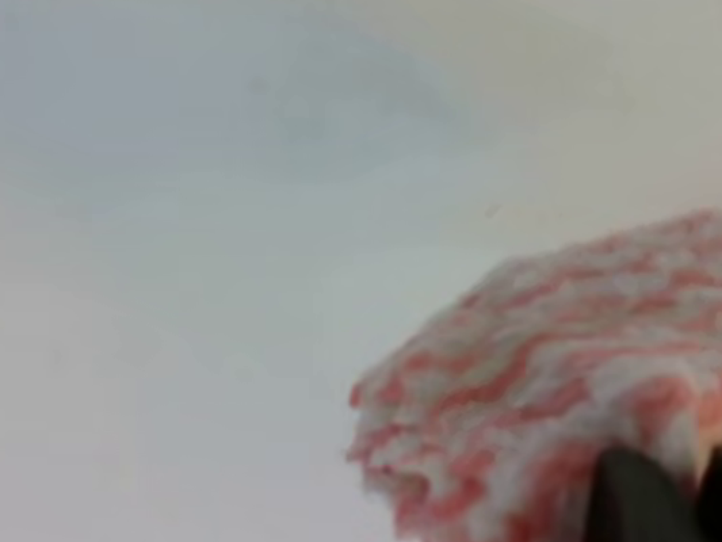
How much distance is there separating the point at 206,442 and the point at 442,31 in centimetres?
18.8

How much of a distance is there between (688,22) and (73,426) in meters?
0.287

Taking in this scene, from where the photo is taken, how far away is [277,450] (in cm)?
30.3

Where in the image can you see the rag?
[556, 378]

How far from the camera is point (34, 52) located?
0.330m

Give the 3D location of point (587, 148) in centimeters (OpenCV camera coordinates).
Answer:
(8.8, -4.8, 32.8)

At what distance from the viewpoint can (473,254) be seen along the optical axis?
319mm

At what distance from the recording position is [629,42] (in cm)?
33.9

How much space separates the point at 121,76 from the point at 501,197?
159mm

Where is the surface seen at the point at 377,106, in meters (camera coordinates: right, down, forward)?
(0.006, -0.066, 0.332)

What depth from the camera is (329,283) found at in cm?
31.6

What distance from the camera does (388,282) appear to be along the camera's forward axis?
1.037 feet

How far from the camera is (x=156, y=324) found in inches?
12.25

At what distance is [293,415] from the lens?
0.306 m

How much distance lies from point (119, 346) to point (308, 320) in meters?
0.072
